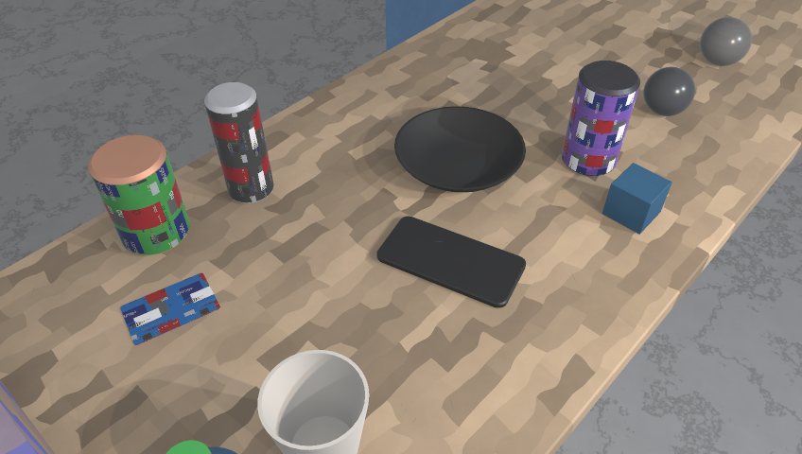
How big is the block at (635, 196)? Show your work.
Physical size: about 6.5 cm
Opposite edges: (622, 224), (649, 170)
Size in pixels = sqrt((649 - 622)^2 + (224 - 170)^2) = 60 px
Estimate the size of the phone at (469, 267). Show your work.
Physical size: about 14.6 cm
Opposite edges: (387, 235), (515, 285)
Size in pixels = sqrt((515 - 387)^2 + (285 - 235)^2) = 137 px
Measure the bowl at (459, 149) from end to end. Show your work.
Physical size: about 15.5 cm
Opposite edges: (394, 144), (524, 154)
Size in pixels = sqrt((524 - 394)^2 + (154 - 144)^2) = 130 px
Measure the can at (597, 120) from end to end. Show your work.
Physical size: about 13.2 cm
Opposite edges: (582, 174), (614, 61)
Size in pixels = sqrt((614 - 582)^2 + (174 - 61)^2) = 117 px
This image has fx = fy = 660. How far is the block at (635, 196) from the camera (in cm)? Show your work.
Distance = focal length * physical size / size in pixels = 660 * 6.5 / 60 = 71.5 cm
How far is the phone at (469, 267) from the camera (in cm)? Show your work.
Distance = focal length * physical size / size in pixels = 660 * 14.6 / 137 = 70.3 cm
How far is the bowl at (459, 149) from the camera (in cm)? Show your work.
Distance = focal length * physical size / size in pixels = 660 * 15.5 / 130 = 78.7 cm
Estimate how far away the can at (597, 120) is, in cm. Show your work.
Distance = focal length * physical size / size in pixels = 660 * 13.2 / 117 = 74.5 cm
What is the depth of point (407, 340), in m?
0.632
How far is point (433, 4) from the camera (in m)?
2.227
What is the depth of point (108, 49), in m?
2.738
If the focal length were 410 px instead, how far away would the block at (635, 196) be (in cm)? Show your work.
Distance = focal length * physical size / size in pixels = 410 * 6.5 / 60 = 44.4 cm
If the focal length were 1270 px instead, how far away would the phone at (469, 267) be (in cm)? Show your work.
Distance = focal length * physical size / size in pixels = 1270 * 14.6 / 137 = 135.3 cm
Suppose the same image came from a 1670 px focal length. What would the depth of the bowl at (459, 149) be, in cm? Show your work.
Distance = focal length * physical size / size in pixels = 1670 * 15.5 / 130 = 199.1 cm
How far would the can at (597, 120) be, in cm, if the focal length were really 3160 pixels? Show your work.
Distance = focal length * physical size / size in pixels = 3160 * 13.2 / 117 = 356.5 cm
